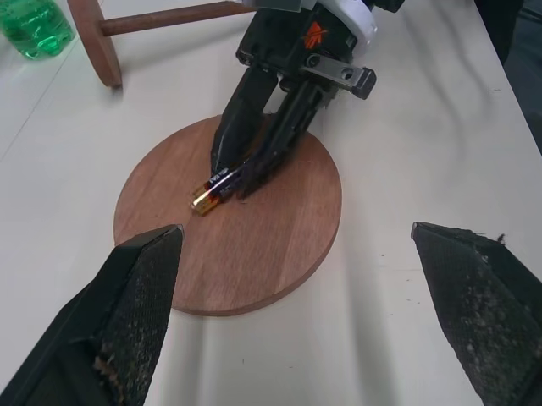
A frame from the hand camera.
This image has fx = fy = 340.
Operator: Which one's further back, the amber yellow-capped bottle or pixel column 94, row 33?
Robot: can't see any amber yellow-capped bottle
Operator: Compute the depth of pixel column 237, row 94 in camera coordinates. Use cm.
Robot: approx. 20.0 cm
